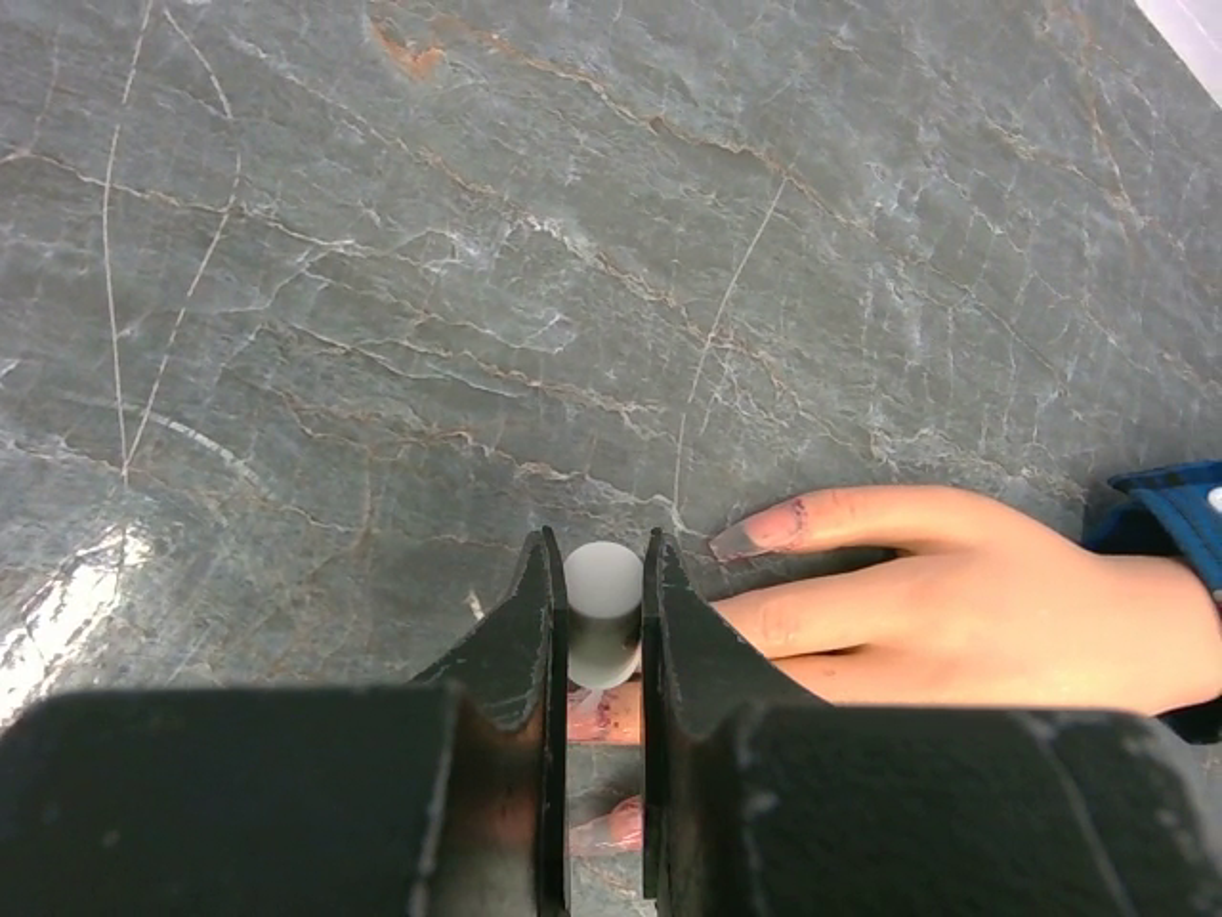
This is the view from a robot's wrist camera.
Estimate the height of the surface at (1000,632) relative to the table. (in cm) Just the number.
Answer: 3.9
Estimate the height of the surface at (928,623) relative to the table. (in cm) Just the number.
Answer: 3.5
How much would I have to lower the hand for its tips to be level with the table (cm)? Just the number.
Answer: 3.8
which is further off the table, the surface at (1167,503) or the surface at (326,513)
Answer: surface at (1167,503)
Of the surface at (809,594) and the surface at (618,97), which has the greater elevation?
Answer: surface at (809,594)
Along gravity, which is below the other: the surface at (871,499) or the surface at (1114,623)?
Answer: surface at (871,499)
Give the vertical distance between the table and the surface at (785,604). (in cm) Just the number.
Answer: 2.4
